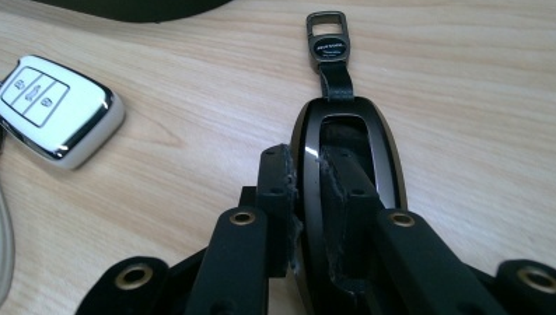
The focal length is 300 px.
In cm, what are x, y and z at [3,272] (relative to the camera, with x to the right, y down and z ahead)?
(-10.4, 4.3, 11.4)

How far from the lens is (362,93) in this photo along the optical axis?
14.5cm

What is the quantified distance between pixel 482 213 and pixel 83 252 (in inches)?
6.04

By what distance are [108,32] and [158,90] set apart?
62 mm

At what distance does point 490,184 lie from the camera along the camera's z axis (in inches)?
4.66

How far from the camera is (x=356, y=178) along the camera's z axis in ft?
0.271

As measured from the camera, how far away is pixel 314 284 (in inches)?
3.26

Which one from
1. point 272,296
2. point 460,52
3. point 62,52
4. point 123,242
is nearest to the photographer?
point 272,296

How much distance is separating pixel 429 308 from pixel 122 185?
0.123 metres

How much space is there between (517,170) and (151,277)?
0.136 meters

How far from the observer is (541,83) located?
0.459ft

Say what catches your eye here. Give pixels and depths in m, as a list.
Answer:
- black oval key fob (391, 161): 0.098 m
- white fob (55, 108): 0.133 m

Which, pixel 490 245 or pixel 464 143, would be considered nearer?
pixel 490 245

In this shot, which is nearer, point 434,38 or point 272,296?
point 272,296

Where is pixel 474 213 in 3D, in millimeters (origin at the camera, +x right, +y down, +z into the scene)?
(74, 21, 113)

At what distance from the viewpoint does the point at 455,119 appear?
13.4cm

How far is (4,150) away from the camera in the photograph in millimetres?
144

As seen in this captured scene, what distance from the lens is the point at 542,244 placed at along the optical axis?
10.6 centimetres
